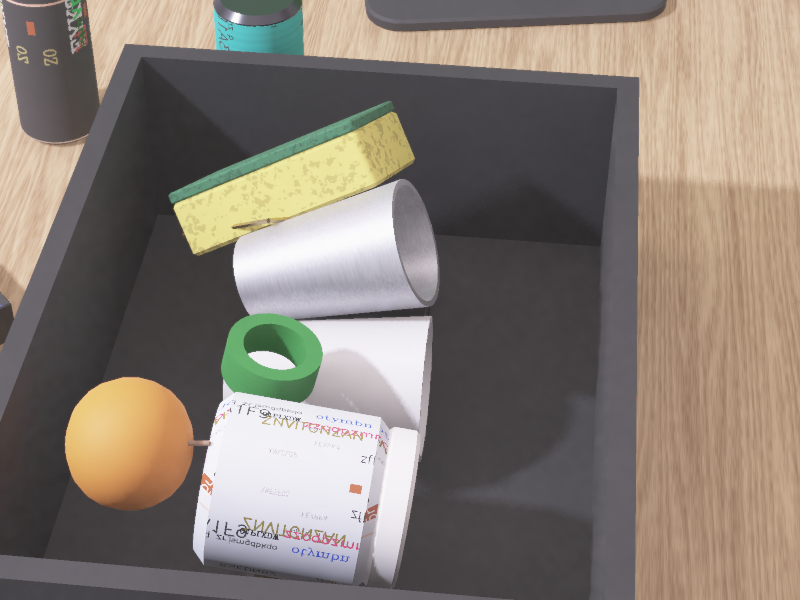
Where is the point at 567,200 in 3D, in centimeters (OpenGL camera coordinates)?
(10.1, 6.0, -106.4)

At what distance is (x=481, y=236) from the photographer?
1.09m

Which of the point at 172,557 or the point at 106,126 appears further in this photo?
the point at 106,126

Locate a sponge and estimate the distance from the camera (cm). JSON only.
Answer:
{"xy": [293, 178], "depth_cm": 93.0}

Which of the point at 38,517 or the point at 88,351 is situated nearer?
the point at 38,517

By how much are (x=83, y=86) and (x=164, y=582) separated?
49.0 centimetres

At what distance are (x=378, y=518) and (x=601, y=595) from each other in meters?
0.11

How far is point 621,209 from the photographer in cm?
92.4

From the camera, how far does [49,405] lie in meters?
0.89

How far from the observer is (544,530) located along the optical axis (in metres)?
0.91

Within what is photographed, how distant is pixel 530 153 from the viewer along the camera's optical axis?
1.04m

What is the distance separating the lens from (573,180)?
1054 millimetres

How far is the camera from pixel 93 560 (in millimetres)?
896

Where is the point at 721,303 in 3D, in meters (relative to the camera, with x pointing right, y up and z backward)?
(0.191, -0.002, -1.050)

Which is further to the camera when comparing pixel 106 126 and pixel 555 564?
pixel 106 126

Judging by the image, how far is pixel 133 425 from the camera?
78.2 cm

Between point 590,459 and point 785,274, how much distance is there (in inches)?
8.05

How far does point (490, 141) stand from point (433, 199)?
0.186 feet
